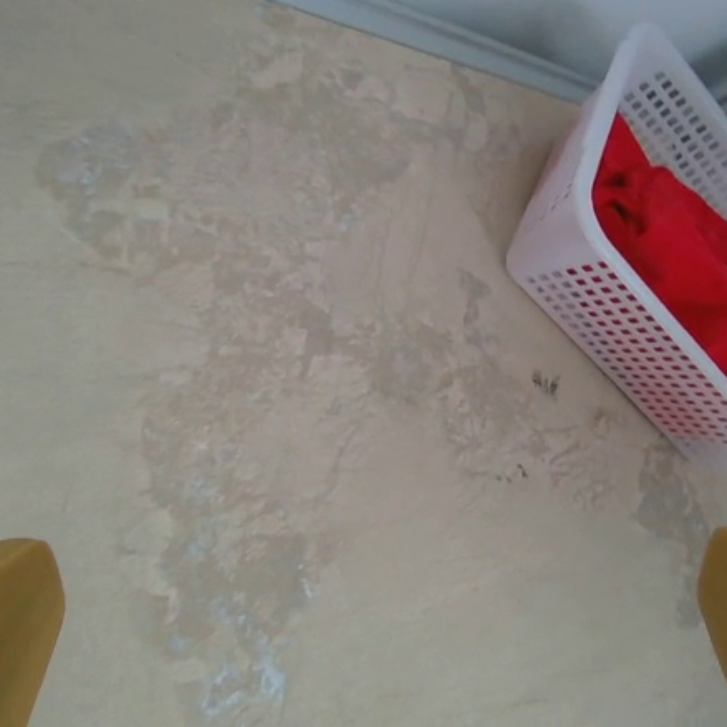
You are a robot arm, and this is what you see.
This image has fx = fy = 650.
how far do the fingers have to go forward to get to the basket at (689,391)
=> Something like 330 millimeters.
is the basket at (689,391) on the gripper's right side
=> yes
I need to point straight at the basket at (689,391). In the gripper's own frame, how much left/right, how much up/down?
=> It's 230 millimeters right and 176 millimeters down.
